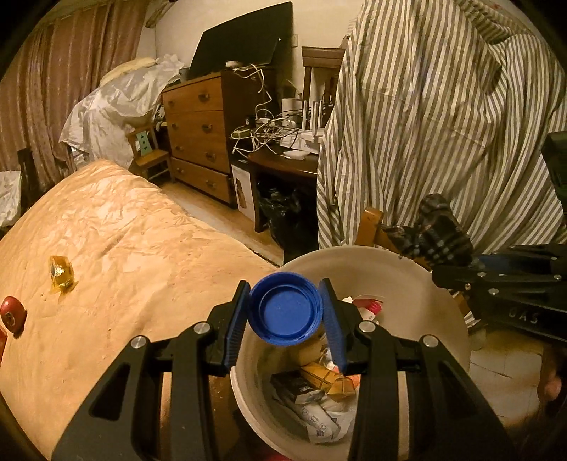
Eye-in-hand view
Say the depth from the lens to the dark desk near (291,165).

Somewhere near 76.7 centimetres.

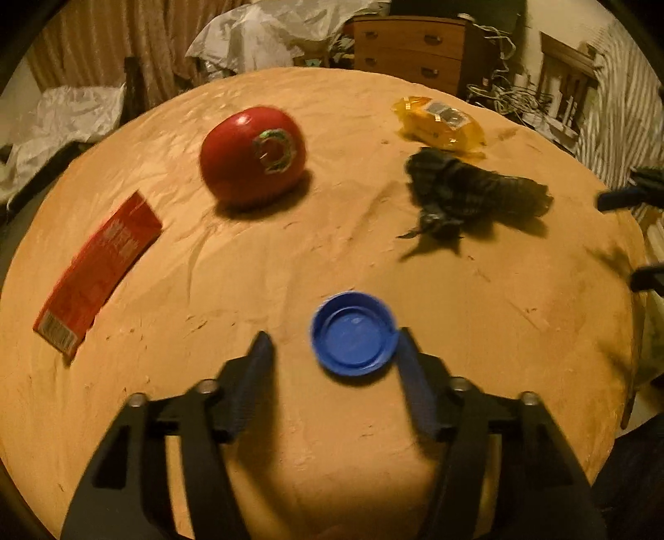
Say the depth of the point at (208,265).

Somewhere near 13.8 centimetres.

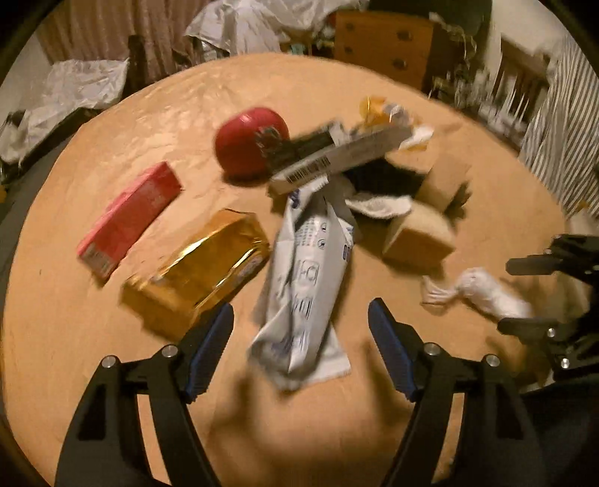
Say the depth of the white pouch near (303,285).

Somewhere near 10.7 centimetres.

